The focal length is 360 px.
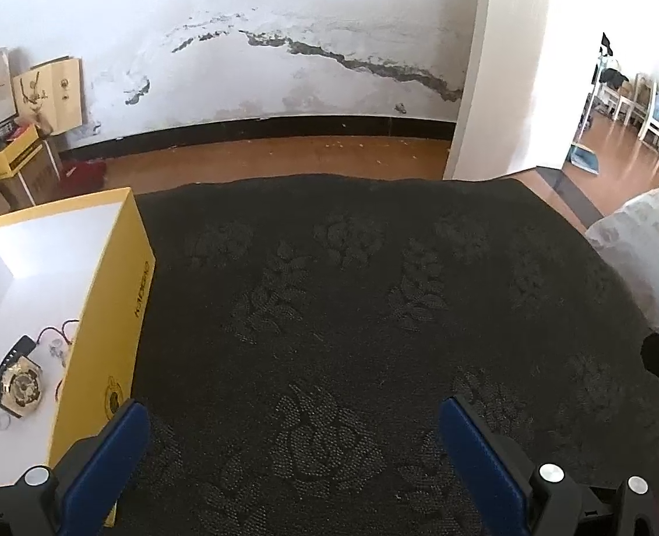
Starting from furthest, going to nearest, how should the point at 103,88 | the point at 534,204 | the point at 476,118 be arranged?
the point at 103,88, the point at 476,118, the point at 534,204

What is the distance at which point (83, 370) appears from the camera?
0.199m

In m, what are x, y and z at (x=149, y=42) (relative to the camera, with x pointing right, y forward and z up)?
(-0.727, 1.167, 0.993)

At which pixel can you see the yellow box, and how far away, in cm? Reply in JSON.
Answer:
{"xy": [113, 316], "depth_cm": 26.2}

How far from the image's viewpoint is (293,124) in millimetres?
1589

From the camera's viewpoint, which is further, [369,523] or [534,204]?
[534,204]

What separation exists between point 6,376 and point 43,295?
0.501 ft

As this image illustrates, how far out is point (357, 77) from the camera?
1483 millimetres

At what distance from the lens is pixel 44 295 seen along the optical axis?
0.344m

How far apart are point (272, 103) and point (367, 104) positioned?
1.461 ft

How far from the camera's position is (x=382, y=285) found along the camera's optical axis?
15.64 inches

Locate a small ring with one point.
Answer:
(2, 423)

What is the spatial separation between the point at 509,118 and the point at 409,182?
3.493ft

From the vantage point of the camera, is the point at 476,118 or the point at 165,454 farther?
the point at 476,118

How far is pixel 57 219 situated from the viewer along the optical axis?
31.8 centimetres

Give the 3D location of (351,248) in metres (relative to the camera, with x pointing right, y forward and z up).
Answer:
(0.027, 0.437, 0.024)

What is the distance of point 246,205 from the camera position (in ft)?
1.593

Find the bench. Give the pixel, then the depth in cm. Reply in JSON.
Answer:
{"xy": [348, 328], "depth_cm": 35.3}

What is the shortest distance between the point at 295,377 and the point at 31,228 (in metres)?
0.356

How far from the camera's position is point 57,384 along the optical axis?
26.9 centimetres
